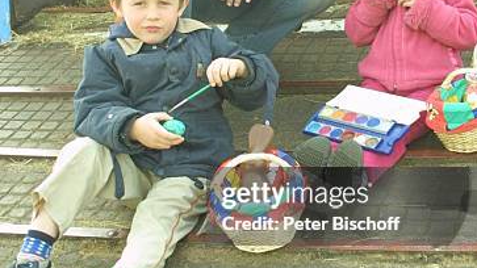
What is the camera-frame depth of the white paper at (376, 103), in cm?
260.8
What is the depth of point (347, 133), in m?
2.545
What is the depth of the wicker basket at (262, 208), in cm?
223.6
